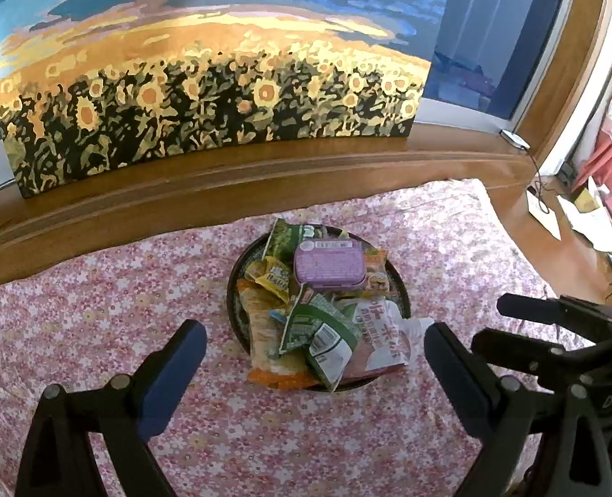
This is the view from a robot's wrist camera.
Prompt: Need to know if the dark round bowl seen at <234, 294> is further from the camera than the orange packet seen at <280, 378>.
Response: yes

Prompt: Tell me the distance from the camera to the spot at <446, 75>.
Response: 36.5 centimetres

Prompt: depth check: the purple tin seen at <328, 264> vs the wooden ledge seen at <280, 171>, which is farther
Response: the wooden ledge

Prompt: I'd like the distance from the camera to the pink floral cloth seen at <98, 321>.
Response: 19.7 centimetres

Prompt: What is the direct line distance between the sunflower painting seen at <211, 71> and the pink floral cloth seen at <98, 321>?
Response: 24.7 centimetres

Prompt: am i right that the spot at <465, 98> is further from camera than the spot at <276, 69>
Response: yes

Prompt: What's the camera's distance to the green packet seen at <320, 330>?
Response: 17.5 centimetres

